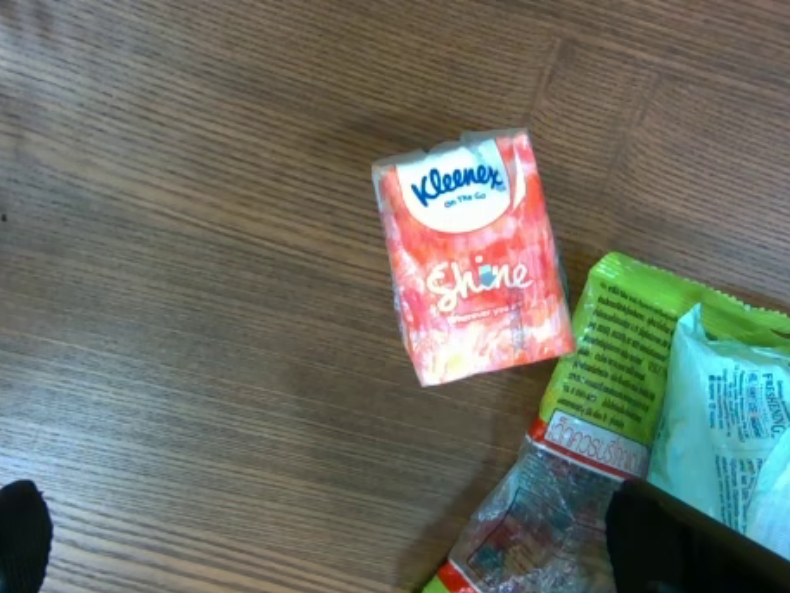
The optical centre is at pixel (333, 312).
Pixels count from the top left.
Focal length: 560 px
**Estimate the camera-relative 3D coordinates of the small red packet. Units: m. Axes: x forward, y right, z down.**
(0.180, 0.048, -0.001)

